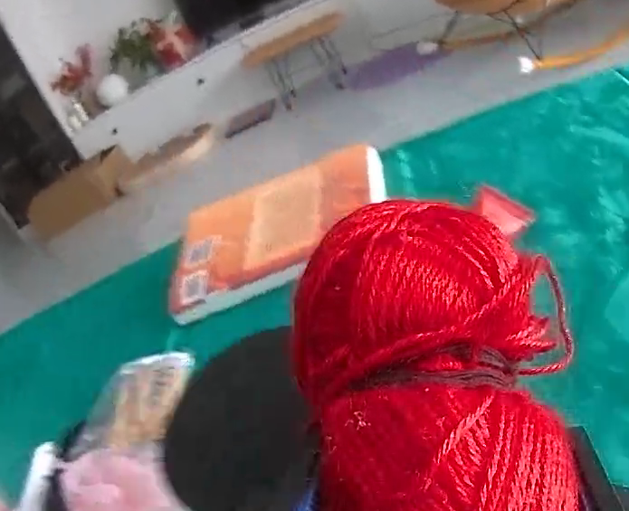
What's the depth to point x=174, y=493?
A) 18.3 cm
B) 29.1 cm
A

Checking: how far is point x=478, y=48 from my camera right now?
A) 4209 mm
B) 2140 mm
B

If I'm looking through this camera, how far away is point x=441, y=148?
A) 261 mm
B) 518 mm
B

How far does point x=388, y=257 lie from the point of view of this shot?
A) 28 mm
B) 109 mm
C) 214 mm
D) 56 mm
B

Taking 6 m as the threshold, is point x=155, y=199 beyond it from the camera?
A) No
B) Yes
A

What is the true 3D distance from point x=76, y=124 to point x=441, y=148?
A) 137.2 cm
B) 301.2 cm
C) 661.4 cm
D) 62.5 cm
B

